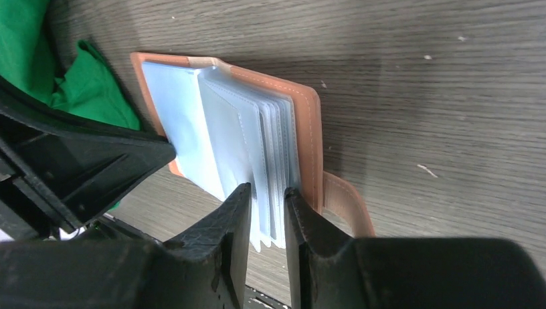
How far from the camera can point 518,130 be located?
104 millimetres

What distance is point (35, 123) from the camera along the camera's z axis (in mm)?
151

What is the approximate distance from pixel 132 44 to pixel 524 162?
227mm

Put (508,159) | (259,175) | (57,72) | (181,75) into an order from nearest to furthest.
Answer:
(508,159)
(259,175)
(181,75)
(57,72)

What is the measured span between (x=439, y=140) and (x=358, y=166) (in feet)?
0.13

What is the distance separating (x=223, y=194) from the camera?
199 millimetres

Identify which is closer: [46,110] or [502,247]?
[502,247]

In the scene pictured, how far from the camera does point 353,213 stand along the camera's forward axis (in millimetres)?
137

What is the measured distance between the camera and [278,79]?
0.431 feet

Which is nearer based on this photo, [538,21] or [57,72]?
[538,21]

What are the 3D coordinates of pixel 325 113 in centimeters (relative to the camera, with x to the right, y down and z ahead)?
(2.6, -2.0, 14.4)

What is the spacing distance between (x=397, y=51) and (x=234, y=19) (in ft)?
0.26

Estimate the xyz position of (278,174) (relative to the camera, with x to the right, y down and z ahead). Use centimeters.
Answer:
(0.3, 1.0, 14.0)

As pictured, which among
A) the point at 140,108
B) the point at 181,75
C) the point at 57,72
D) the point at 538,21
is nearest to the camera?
the point at 538,21

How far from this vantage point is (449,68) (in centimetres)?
10.6

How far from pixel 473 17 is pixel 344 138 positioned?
0.07 meters

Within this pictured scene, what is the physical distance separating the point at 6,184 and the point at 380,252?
19.6 centimetres

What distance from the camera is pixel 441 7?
0.10 metres

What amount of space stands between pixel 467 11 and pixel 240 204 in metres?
0.10

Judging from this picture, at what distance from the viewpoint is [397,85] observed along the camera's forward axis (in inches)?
4.68

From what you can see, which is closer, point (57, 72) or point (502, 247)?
point (502, 247)

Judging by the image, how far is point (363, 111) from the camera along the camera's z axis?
0.435ft

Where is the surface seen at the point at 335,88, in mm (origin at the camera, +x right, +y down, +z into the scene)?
(29, -31, 134)
